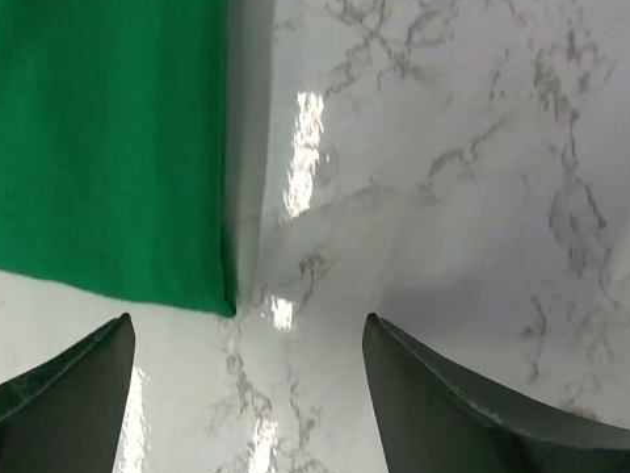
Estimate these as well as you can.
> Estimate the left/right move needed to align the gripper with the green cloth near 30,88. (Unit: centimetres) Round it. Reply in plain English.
The left/right displacement of the green cloth near 30,88 relative to the tool tip is 7 centimetres to the left.
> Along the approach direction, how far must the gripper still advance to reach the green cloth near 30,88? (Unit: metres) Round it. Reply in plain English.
The approach depth from the fingertips to the green cloth near 30,88 is about 0.06 metres.
